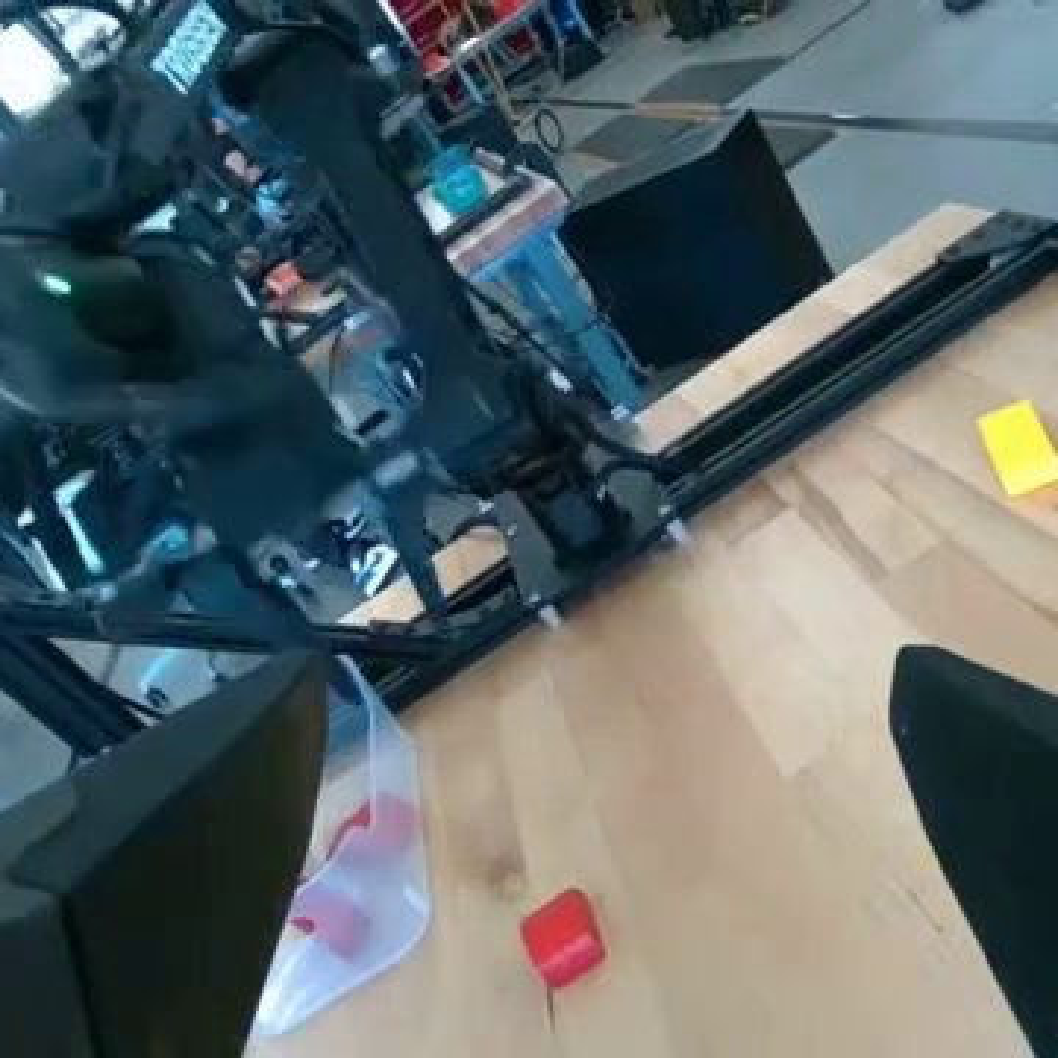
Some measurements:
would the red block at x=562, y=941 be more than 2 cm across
yes
